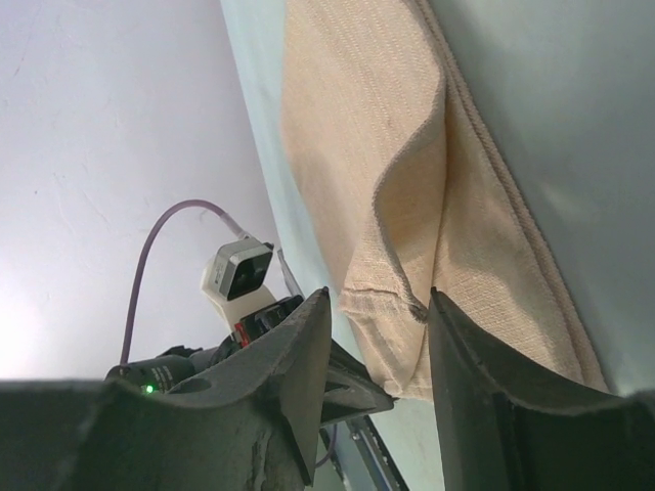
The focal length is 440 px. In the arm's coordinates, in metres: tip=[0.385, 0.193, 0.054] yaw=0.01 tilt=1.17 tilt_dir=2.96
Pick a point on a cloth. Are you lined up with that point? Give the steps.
Cloth: at (423, 220)
Going straight down, the gripper lands at: (476, 265)
Gap right in the image ≈ -0.023 m
Gap up in the image ≈ 0.007 m
Image right, in the arm's axes = (cos(yaw), sin(yaw)) = (cos(0.01), sin(0.01)) = (1.000, 0.010)
Image up, in the arm's axes = (-sin(yaw), cos(yaw)) = (-0.010, 1.000)
Move = gap right × image right + gap up × image up = -0.023 × (1.000, 0.010) + 0.007 × (-0.010, 1.000) = (-0.023, 0.007) m
Goal = tip + move = (0.385, 0.193) + (-0.023, 0.007) = (0.362, 0.200) m
Length of the move = √((-0.023)² + 0.007²) = 0.024 m
Lined up (within 0.02 m)? 0.024 ≥ 0.02, so no
